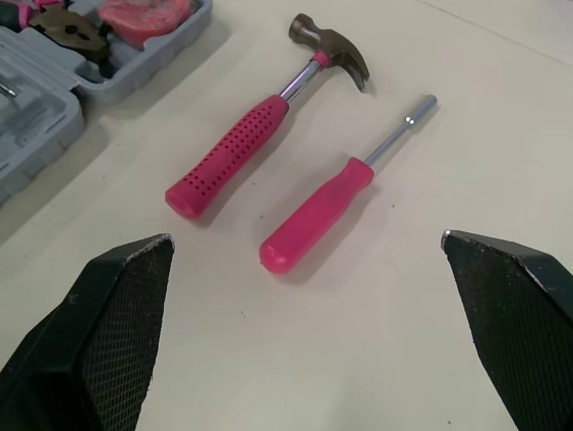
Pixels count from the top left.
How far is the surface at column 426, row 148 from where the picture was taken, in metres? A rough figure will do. 0.26 m.
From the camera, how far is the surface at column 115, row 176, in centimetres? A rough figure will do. 23 cm.
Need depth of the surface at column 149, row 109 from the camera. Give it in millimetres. 251 mm.
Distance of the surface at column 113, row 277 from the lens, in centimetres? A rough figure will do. 7 cm.
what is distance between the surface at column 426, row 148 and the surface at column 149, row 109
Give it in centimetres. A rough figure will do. 18 cm.
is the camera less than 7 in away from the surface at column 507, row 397 Yes.
